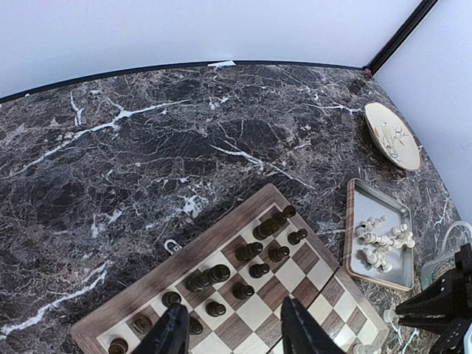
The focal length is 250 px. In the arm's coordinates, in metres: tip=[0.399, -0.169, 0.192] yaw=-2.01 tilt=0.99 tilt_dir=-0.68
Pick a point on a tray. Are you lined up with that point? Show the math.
Tray: at (367, 202)
Going straight down, the gripper lands at: (178, 311)
Error right in the image ≈ 0.314 m
Error up in the image ≈ 0.163 m
Image right, in the arm's axes = (cos(yaw), sin(yaw)) = (cos(-2.01), sin(-2.01)) = (-0.425, -0.905)
Image up, in the arm's axes = (-sin(yaw), cos(yaw)) = (0.905, -0.425)
Move = error right × image right + error up × image up = 0.314 × (-0.425, -0.905) + 0.163 × (0.905, -0.425) = (0.014, -0.353) m
Target = tip + move = (0.399, -0.169) + (0.014, -0.353) = (0.413, -0.522) m
Distance to move = √(0.014² + (-0.353)²) = 0.353 m
Lined up (within 0.02 m)? 0.353 ≥ 0.02, so no
